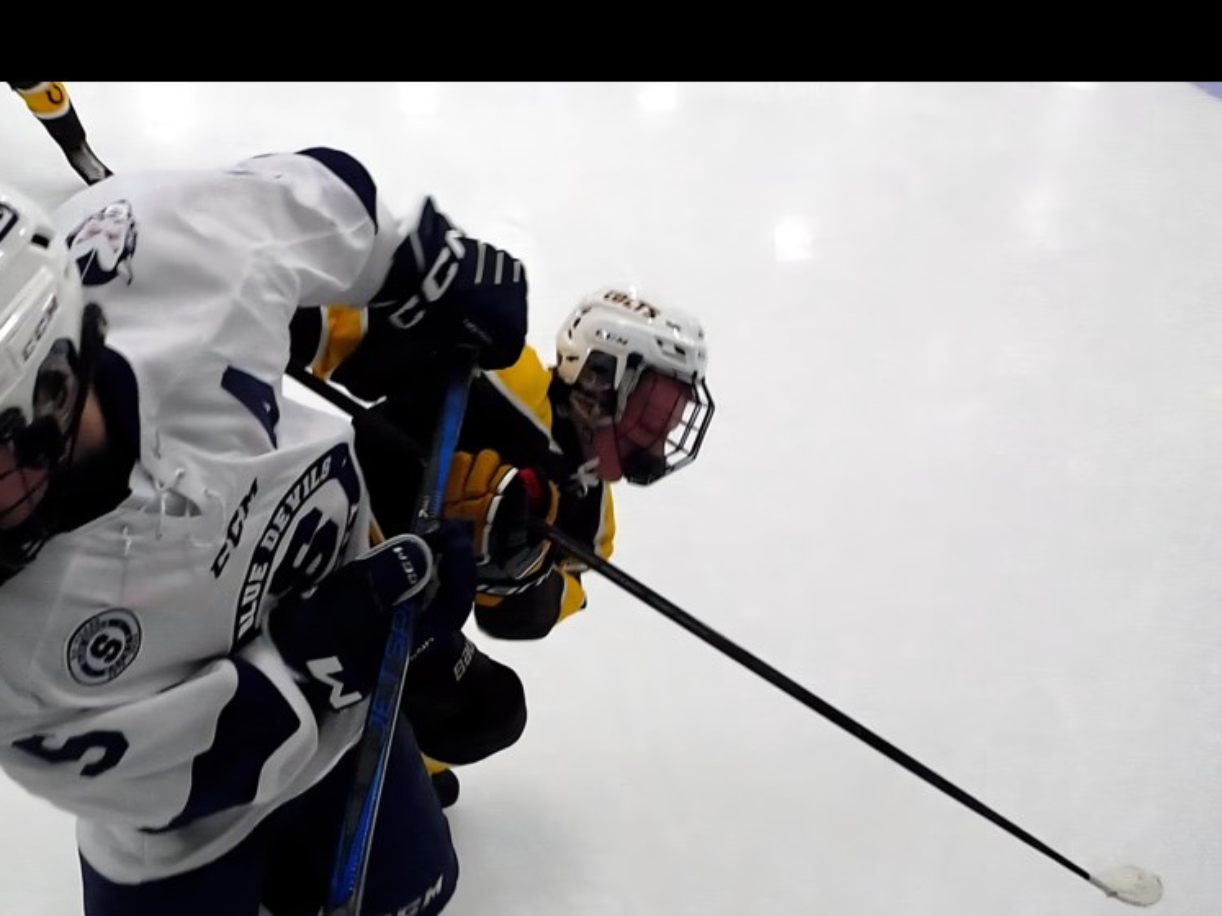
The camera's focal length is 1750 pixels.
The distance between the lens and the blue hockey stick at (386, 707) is 188 centimetres.
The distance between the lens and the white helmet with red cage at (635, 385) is 214 centimetres.
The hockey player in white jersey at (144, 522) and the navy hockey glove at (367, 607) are 27 centimetres apart.
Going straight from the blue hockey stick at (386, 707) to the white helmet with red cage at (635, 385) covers 54 centimetres.
